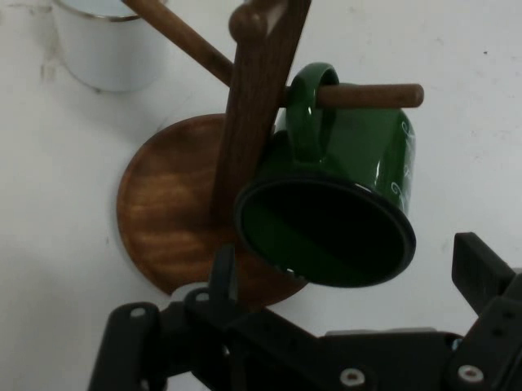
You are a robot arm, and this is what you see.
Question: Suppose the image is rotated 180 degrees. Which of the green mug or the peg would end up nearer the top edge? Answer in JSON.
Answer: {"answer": "the green mug"}

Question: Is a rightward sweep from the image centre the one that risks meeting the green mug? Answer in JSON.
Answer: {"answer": "yes"}

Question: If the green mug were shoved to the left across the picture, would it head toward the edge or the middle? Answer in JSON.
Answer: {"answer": "the middle"}

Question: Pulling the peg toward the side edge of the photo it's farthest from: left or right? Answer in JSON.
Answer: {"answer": "left"}

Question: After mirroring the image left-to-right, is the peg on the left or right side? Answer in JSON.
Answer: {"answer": "left"}

